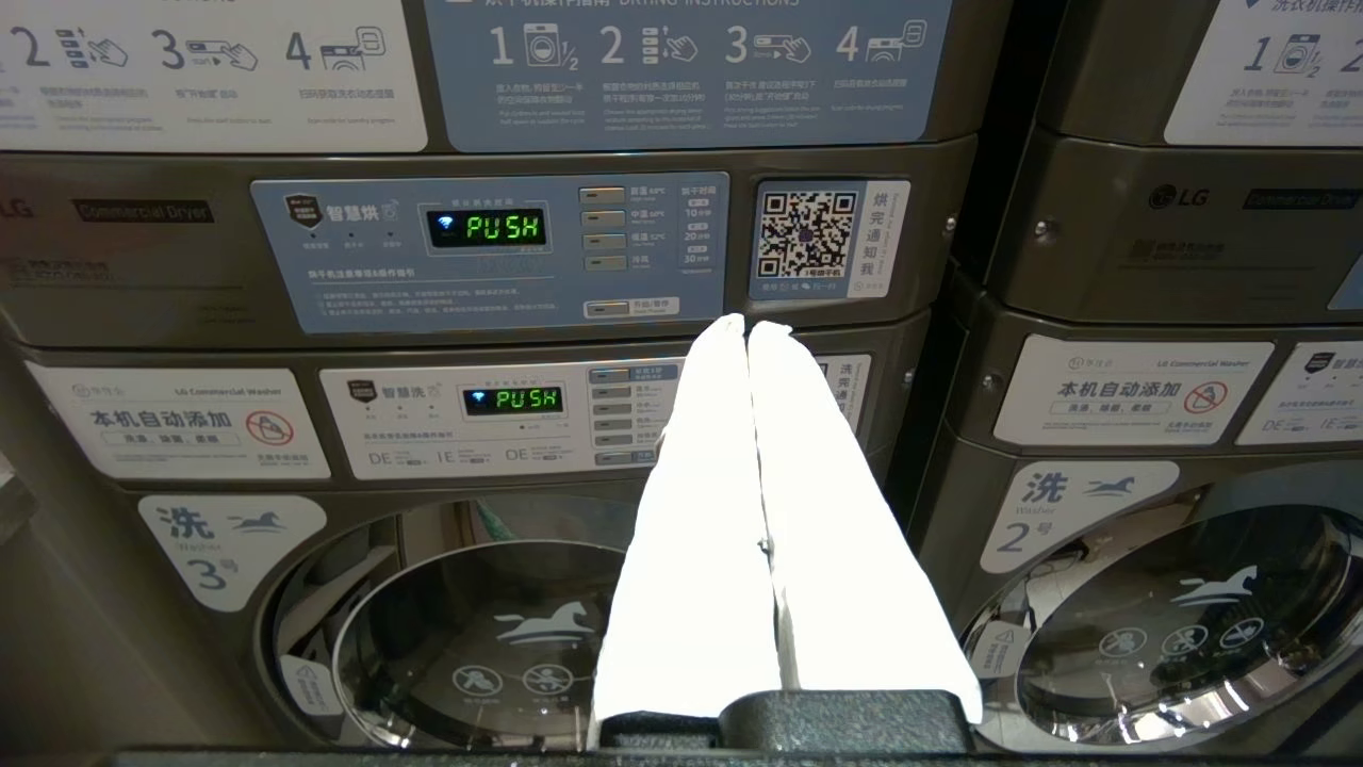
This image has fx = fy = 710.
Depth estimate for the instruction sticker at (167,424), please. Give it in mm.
522 mm
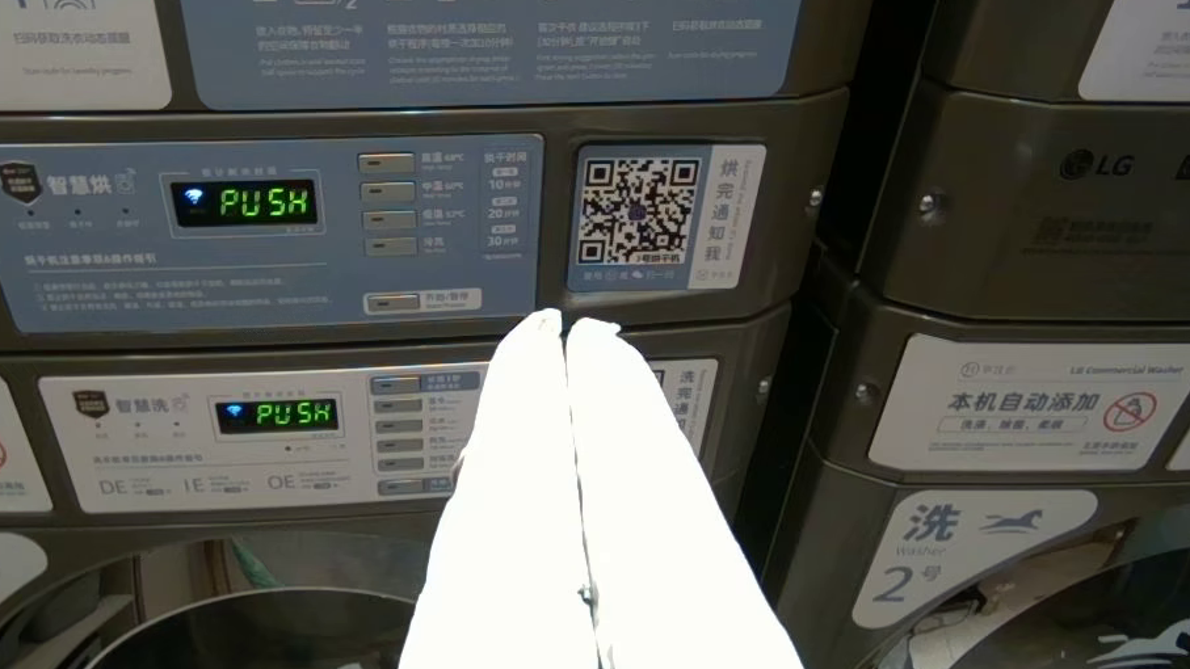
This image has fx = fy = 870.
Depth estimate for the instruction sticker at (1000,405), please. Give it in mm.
561 mm
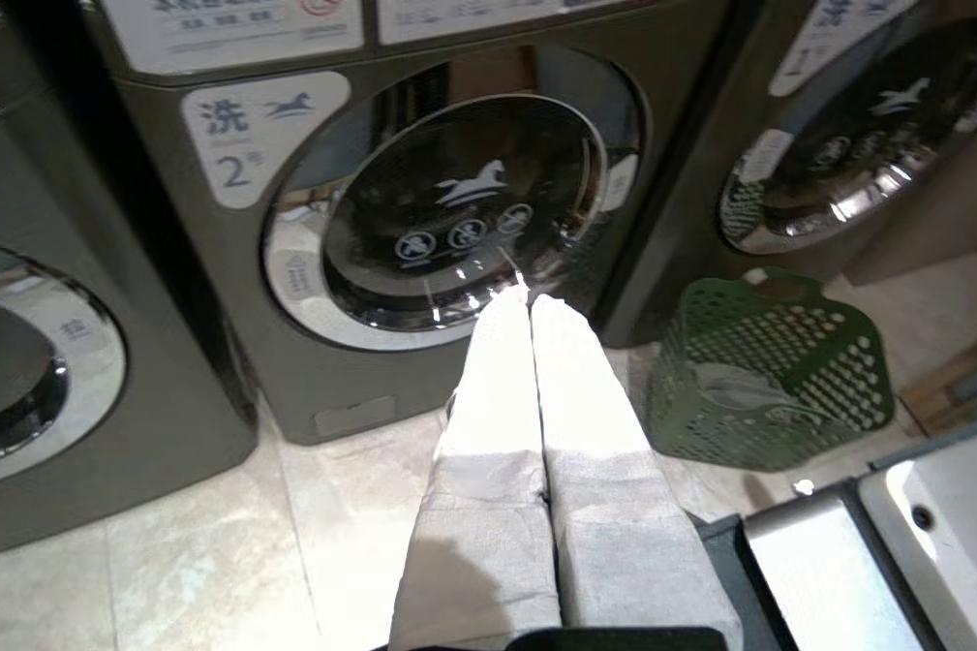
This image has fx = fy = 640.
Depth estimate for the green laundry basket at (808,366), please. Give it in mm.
1329 mm
